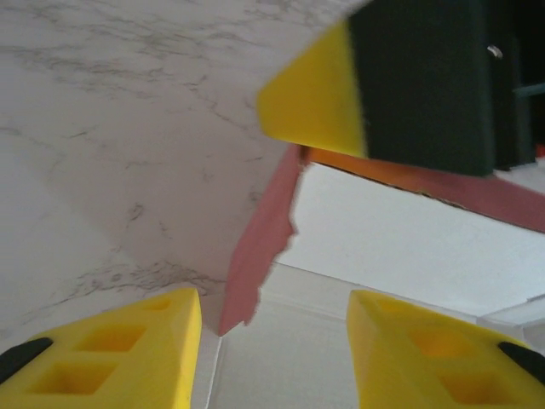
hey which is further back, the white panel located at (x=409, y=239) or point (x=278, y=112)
the white panel located at (x=409, y=239)
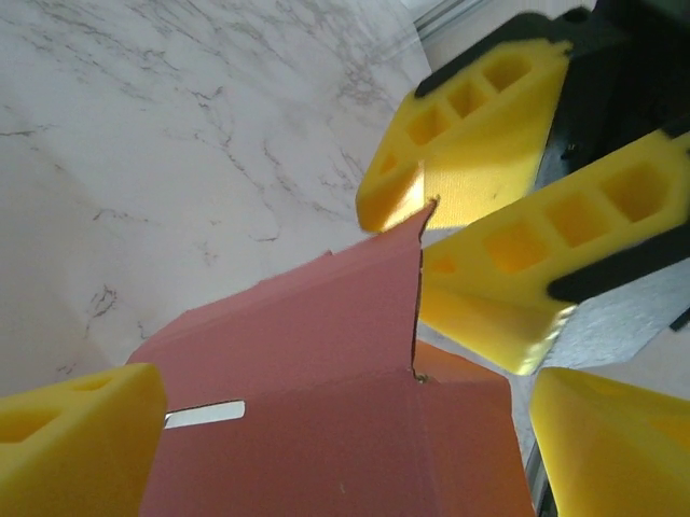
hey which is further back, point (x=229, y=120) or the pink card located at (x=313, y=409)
point (x=229, y=120)
